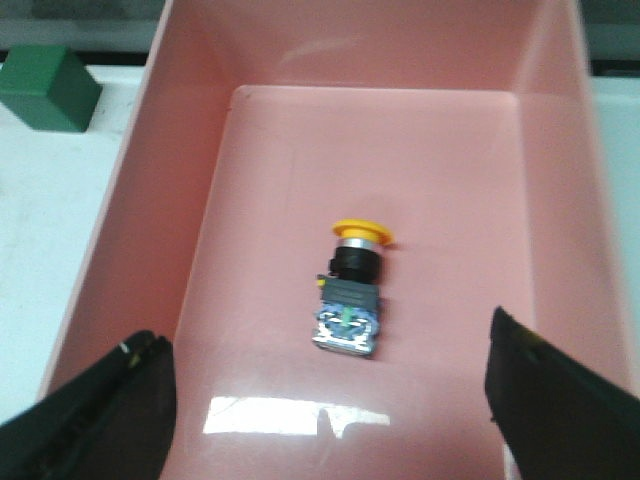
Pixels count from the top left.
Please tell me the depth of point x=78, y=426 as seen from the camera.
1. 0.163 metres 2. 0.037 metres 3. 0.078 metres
3. 0.078 metres
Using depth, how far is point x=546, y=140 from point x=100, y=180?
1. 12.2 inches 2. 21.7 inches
1. 12.2 inches
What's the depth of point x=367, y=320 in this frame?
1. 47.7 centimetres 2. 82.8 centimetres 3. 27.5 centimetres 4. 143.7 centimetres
3. 27.5 centimetres
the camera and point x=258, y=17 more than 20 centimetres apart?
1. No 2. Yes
2. Yes
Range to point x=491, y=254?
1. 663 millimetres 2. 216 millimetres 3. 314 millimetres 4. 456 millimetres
3. 314 millimetres
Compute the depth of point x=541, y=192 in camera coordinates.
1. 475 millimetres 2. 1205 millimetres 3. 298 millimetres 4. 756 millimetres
3. 298 millimetres
